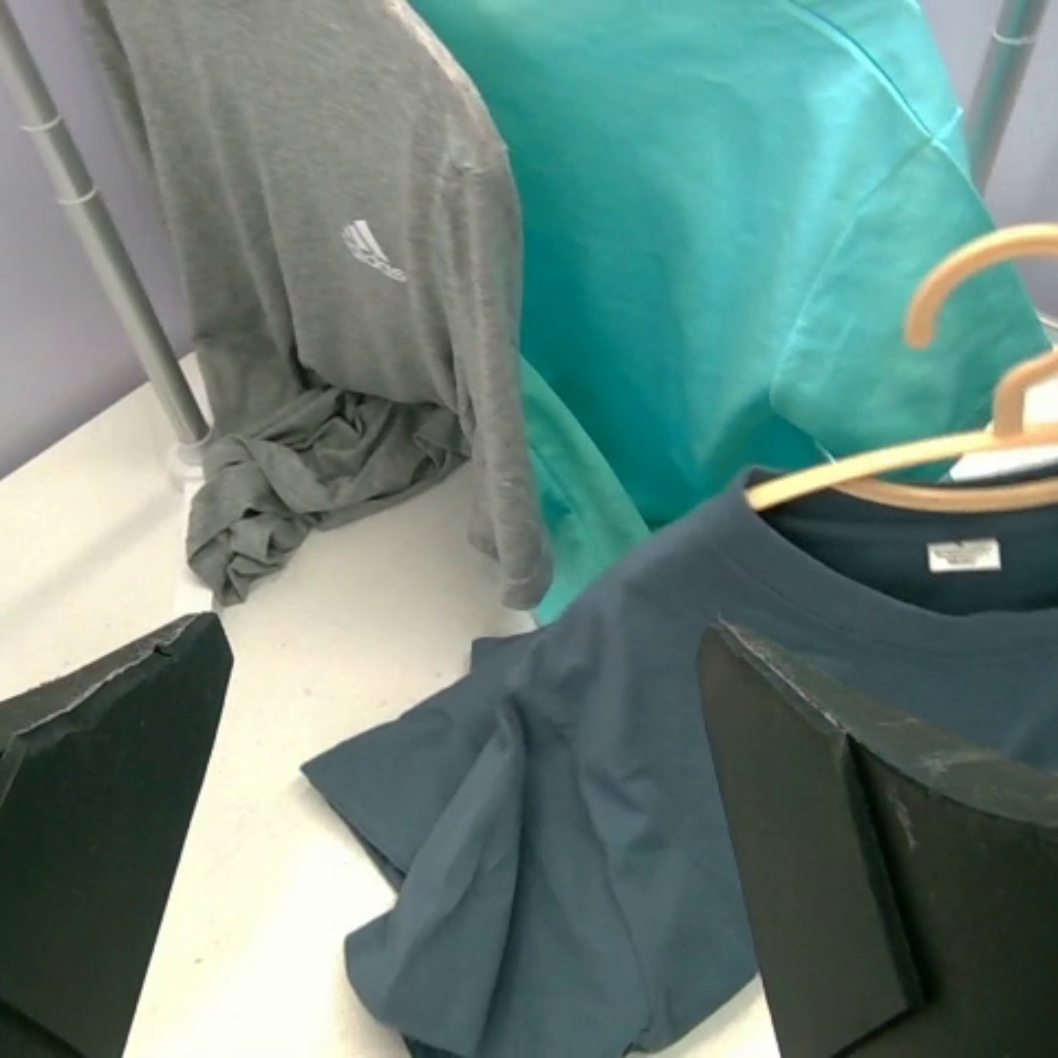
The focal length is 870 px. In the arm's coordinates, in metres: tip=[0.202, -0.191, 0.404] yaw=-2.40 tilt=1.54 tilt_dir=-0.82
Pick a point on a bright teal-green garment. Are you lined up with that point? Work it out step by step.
Bright teal-green garment: pixel (743, 186)
Where the gripper would land if it went straight down: (537, 1003)
Error right in the picture ≈ 0.113 m
Error up in the picture ≈ 0.295 m
Picture right, in the arm's axes = (cos(yaw), sin(yaw)) = (cos(-2.40), sin(-2.40)) = (-0.737, -0.675)
Picture up, in the arm's axes = (-sin(yaw), cos(yaw)) = (0.675, -0.737)
Move = error right * picture right + error up * picture up = 0.113 * (-0.737, -0.675) + 0.295 * (0.675, -0.737) = (0.116, -0.294) m
New position = tip + move = (0.202, -0.191) + (0.116, -0.294) = (0.318, -0.485) m
Length of the move = sqrt(0.116^2 + (-0.294)^2) = 0.316 m
Lined up (within 0.02 m)? 0.316 >= 0.02, so no
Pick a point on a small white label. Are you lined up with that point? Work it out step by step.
Small white label: pixel (959, 556)
Where the gripper would land if it went straight down: (537, 1003)
Error right in the picture ≈ 0.183 m
Error up in the picture ≈ 0.130 m
Picture right, in the arm's axes = (cos(yaw), sin(yaw)) = (cos(-2.40), sin(-2.40)) = (-0.737, -0.675)
Picture up, in the arm's axes = (-sin(yaw), cos(yaw)) = (0.675, -0.737)
Move = error right * picture right + error up * picture up = 0.183 * (-0.737, -0.675) + 0.130 * (0.675, -0.737) = (-0.047, -0.219) m
New position = tip + move = (0.202, -0.191) + (-0.047, -0.219) = (0.155, -0.410) m
Length of the move = sqrt((-0.047)^2 + (-0.219)^2) = 0.224 m
Lined up (within 0.02 m)? 0.224 >= 0.02, so no
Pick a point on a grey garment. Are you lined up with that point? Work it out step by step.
Grey garment: pixel (327, 155)
Where the gripper would land if it went straight down: (537, 1003)
Error right in the picture ≈ -0.093 m
Error up in the picture ≈ 0.358 m
Picture right, in the arm's axes = (cos(yaw), sin(yaw)) = (cos(-2.40), sin(-2.40)) = (-0.737, -0.675)
Picture up, in the arm's axes = (-sin(yaw), cos(yaw)) = (0.675, -0.737)
Move = error right * picture right + error up * picture up = -0.093 * (-0.737, -0.675) + 0.358 * (0.675, -0.737) = (0.310, -0.201) m
New position = tip + move = (0.202, -0.191) + (0.310, -0.201) = (0.512, -0.392) m
Length of the move = sqrt(0.310^2 + (-0.201)^2) = 0.369 m
Lined up (within 0.02 m)? 0.369 >= 0.02, so no
